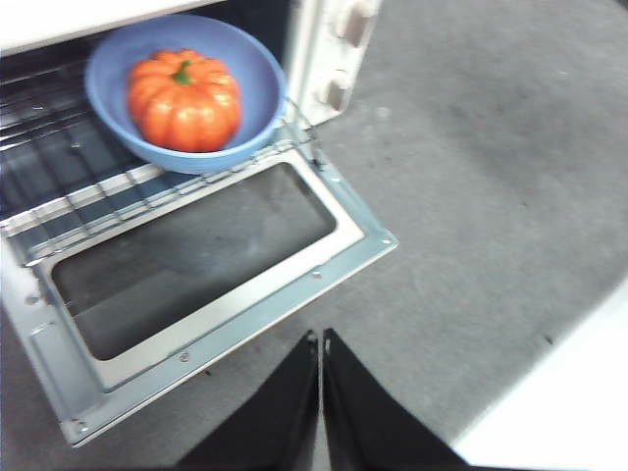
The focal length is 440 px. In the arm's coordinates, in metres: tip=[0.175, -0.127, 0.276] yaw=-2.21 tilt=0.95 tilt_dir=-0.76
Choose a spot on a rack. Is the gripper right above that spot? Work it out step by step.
Rack: at (73, 185)
Going straight down, the gripper lands at: (267, 461)
Error right in the image ≈ -0.183 m
Error up in the image ≈ 0.202 m
Image right, in the arm's axes = (cos(yaw), sin(yaw)) = (cos(-2.21), sin(-2.21)) = (-0.597, -0.803)
Image up, in the arm's axes = (-sin(yaw), cos(yaw)) = (0.803, -0.597)
Move = error right · image right + error up · image up = -0.183 · (-0.597, -0.803) + 0.202 · (0.803, -0.597) = (0.271, 0.026) m
New position = tip + move = (0.175, -0.127) + (0.271, 0.026) = (0.446, -0.101) m
Length of the move = √(0.271² + 0.026²) = 0.272 m
Lined up (within 0.02 m)? 0.272 ≥ 0.02, so no
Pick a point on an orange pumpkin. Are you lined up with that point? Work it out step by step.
Orange pumpkin: at (183, 93)
Going straight down, the gripper lands at: (267, 461)
Error right in the image ≈ -0.082 m
Error up in the image ≈ 0.209 m
Image right, in the arm's axes = (cos(yaw), sin(yaw)) = (cos(-2.21), sin(-2.21)) = (-0.597, -0.803)
Image up, in the arm's axes = (-sin(yaw), cos(yaw)) = (0.803, -0.597)
Move = error right · image right + error up · image up = -0.082 · (-0.597, -0.803) + 0.209 · (0.803, -0.597) = (0.217, -0.059) m
New position = tip + move = (0.175, -0.127) + (0.217, -0.059) = (0.392, -0.186) m
Length of the move = √(0.217² + (-0.059)²) = 0.225 m
Lined up (within 0.02 m)? 0.225 ≥ 0.02, so no
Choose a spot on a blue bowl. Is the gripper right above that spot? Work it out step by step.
Blue bowl: at (258, 74)
Going straight down, the gripper lands at: (267, 461)
Error right in the image ≈ -0.034 m
Error up in the image ≈ 0.267 m
Image right, in the arm's axes = (cos(yaw), sin(yaw)) = (cos(-2.21), sin(-2.21)) = (-0.597, -0.803)
Image up, in the arm's axes = (-sin(yaw), cos(yaw)) = (0.803, -0.597)
Move = error right · image right + error up · image up = -0.034 · (-0.597, -0.803) + 0.267 · (0.803, -0.597) = (0.235, -0.132) m
New position = tip + move = (0.175, -0.127) + (0.235, -0.132) = (0.410, -0.259) m
Length of the move = √(0.235² + (-0.132)²) = 0.270 m
Lined up (within 0.02 m)? 0.270 ≥ 0.02, so no
